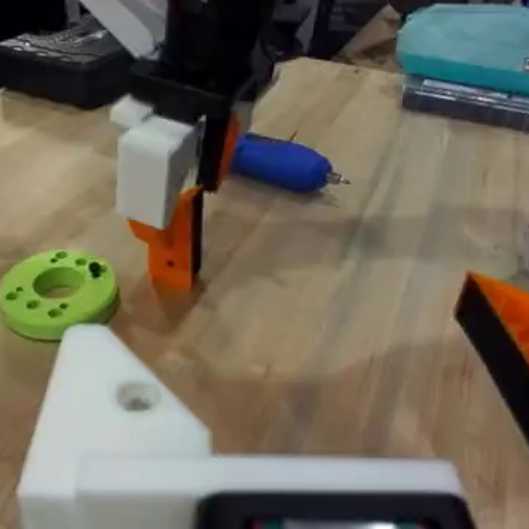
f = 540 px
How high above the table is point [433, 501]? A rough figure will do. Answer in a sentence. It's 211 mm up.
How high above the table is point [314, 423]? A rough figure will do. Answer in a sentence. It's 0 mm up.
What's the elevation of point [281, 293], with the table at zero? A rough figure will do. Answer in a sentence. It's 0 mm up.
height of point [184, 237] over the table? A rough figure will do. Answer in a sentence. Its height is 50 mm.
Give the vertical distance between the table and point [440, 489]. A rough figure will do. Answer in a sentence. Its height is 211 mm.
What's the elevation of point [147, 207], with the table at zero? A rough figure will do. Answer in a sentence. It's 106 mm up.
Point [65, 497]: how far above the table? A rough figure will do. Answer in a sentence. Its height is 196 mm.
